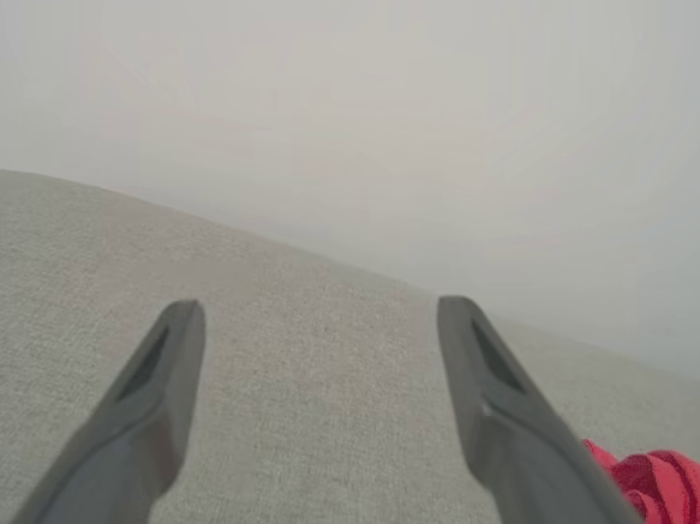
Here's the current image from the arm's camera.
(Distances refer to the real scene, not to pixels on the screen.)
pixel x=291, y=368 → pixel x=384, y=416 length ... 5.3 centimetres.
depth reading for pixel x=657, y=228 ... 62.4 centimetres.
pixel x=291, y=368 camera range ... 30.9 centimetres.
range to pixel x=384, y=416 ... 30.0 centimetres.
pixel x=156, y=368 distance from viewpoint ... 8.6 centimetres.
distance between pixel x=694, y=28 and pixel x=657, y=228 ... 20.4 centimetres.
